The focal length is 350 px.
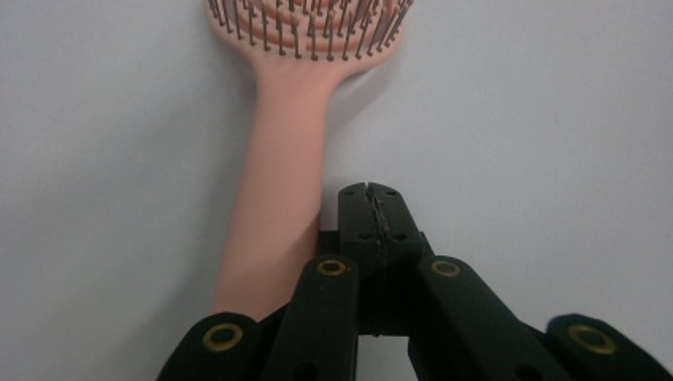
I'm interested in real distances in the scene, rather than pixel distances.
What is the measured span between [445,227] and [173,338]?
0.311 feet

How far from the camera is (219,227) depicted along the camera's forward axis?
4.40 inches

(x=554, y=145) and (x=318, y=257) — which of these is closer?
(x=318, y=257)

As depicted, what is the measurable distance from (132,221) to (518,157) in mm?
138

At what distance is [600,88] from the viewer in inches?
5.70

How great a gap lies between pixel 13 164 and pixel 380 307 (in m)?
0.120

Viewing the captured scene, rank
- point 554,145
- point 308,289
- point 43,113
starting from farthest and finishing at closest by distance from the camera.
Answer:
point 554,145, point 43,113, point 308,289

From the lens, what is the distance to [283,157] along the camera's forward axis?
95mm

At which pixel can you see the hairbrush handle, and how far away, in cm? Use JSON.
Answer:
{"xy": [278, 197], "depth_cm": 9.4}

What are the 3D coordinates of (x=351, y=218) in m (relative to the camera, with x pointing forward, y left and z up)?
(0.085, -0.004, -0.007)

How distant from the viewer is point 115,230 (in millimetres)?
107

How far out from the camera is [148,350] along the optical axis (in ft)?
0.333

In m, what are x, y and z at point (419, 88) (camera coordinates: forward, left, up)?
(0.133, -0.032, 0.040)

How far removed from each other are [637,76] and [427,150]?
0.105 metres

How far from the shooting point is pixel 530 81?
0.461 ft

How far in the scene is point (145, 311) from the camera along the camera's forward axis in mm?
103

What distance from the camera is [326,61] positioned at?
0.106 meters

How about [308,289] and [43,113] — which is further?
[43,113]
